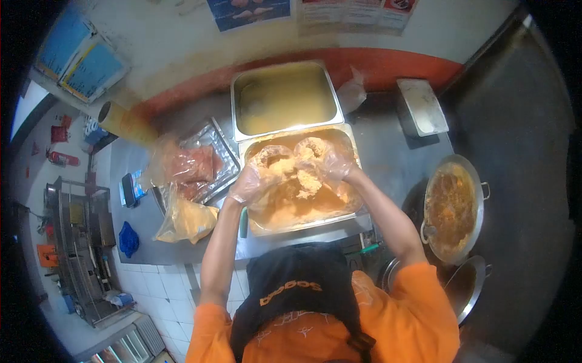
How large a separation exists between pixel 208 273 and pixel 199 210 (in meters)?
0.24

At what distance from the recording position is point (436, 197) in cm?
60.2

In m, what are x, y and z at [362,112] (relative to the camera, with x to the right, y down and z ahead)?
(0.348, -0.336, 0.889)

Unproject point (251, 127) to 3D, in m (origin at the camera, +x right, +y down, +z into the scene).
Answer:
(-0.157, -0.174, 0.632)

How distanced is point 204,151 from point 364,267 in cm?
82.6

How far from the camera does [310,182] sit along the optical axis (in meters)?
0.41

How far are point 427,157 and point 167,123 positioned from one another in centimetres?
128.3

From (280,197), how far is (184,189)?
352 mm

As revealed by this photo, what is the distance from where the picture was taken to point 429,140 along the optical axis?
0.87 m

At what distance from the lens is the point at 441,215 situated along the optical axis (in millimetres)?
592

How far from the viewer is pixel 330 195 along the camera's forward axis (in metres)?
0.59

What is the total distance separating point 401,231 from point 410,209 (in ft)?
1.93

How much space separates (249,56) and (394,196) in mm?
873

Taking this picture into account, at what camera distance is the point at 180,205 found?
0.49 meters

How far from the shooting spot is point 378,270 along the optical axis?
29.50 inches

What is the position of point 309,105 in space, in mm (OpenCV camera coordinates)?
(46, -247, 613)

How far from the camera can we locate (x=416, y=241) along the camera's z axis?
12.89 inches

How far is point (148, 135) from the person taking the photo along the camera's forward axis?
1.937 ft
